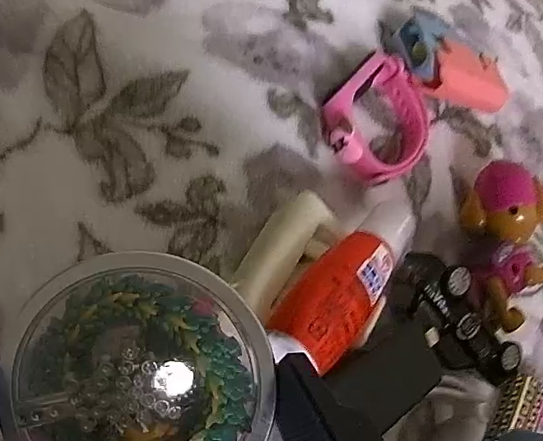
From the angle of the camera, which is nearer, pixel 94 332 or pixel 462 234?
pixel 94 332

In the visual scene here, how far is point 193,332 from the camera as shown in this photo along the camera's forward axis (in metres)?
0.119

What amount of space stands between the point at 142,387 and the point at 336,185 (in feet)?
0.434

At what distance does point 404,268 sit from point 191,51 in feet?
0.413

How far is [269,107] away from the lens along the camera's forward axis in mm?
206

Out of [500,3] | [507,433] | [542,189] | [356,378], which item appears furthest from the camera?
[500,3]

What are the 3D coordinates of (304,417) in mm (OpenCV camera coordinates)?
(9, 42, 104)

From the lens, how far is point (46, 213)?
169 millimetres

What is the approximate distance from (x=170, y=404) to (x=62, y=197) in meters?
0.095

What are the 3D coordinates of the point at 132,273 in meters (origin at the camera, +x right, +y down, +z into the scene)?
(-0.034, 0.013, 0.120)

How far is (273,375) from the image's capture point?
0.120m

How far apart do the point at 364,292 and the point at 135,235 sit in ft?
0.276

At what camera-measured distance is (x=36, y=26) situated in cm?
17.7

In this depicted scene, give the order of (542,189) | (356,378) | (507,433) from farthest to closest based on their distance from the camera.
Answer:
1. (542,189)
2. (507,433)
3. (356,378)

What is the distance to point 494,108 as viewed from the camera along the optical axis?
10.11 inches

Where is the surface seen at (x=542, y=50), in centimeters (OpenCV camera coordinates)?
(21.0, -12.1, 32.4)

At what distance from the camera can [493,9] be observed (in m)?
0.313

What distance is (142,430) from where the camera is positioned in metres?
0.111

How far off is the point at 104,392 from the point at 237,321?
37mm

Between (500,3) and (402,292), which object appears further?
(500,3)

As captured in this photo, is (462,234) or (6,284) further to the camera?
(462,234)

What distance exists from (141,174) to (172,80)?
0.040 m

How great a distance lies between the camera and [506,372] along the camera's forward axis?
192 mm
